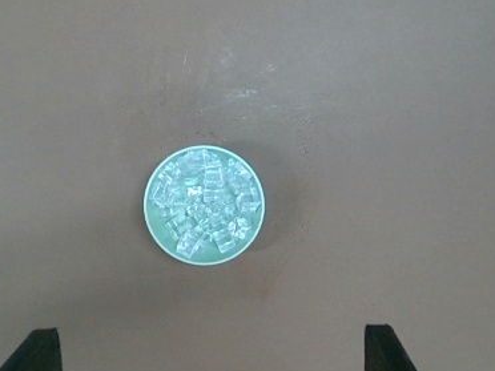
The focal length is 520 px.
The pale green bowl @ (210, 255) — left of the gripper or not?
yes
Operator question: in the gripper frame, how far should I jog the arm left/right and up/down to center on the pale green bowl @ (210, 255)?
Move the gripper 0.027 m left and 0.109 m down.
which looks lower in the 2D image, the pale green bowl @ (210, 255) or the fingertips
In the 2D image, the fingertips appear lower than the pale green bowl @ (210, 255).
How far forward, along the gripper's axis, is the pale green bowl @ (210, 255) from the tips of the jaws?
Still 0.408 m.
